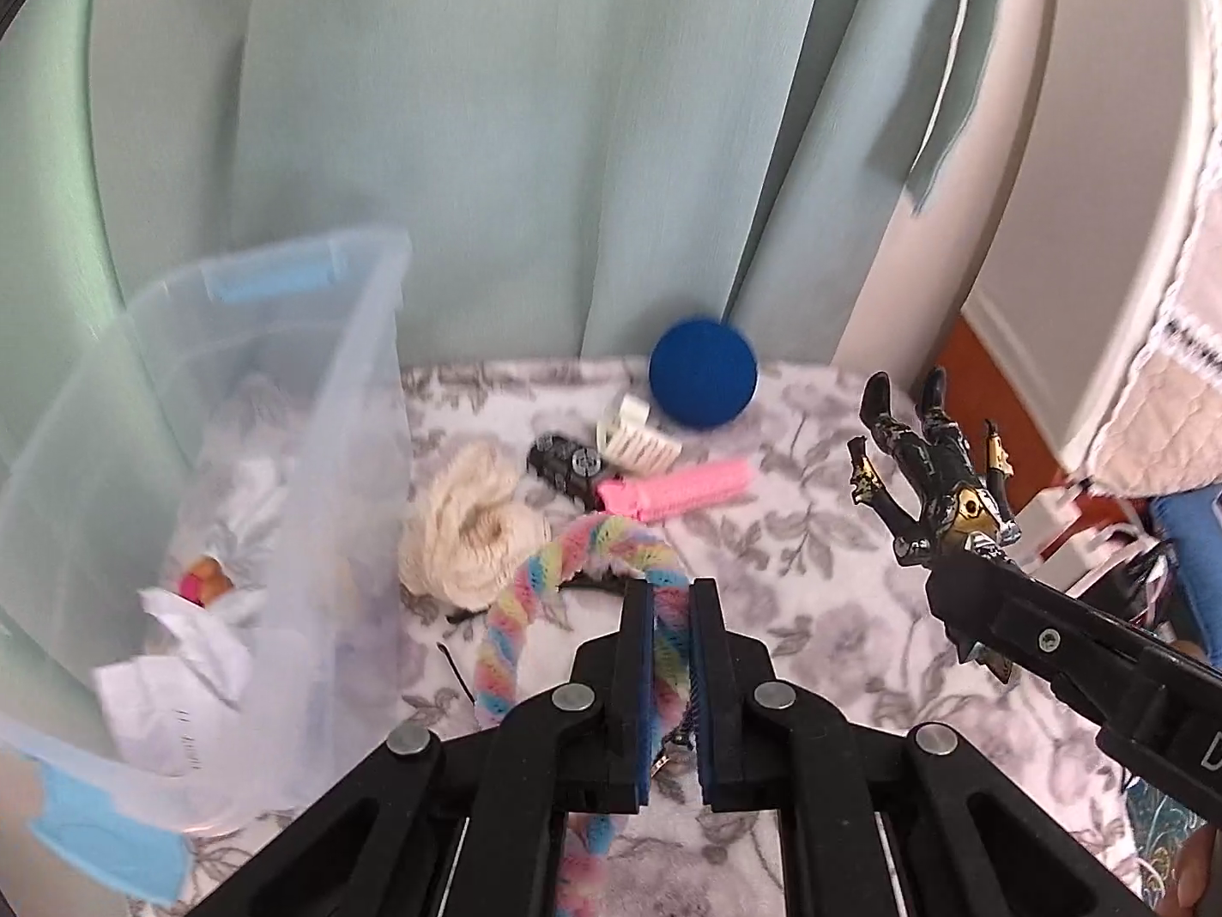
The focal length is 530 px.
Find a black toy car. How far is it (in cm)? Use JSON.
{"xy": [567, 460], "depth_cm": 33.2}
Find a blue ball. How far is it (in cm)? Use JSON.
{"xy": [704, 376], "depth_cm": 37.1}
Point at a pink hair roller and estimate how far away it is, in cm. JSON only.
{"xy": [679, 486], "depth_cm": 33.3}
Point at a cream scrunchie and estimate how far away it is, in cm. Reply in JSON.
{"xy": [467, 530], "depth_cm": 26.6}
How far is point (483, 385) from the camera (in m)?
0.407
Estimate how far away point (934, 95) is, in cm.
26.9
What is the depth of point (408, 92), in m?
0.222
